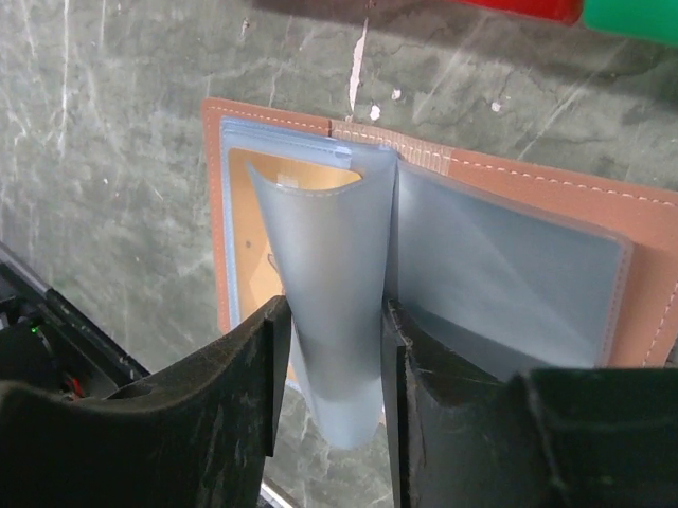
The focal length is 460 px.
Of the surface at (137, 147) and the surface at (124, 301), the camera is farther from the surface at (124, 301).
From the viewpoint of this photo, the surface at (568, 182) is 11 cm away.
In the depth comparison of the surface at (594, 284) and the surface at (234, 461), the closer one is the surface at (234, 461).
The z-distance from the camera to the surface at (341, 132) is 14 cm.
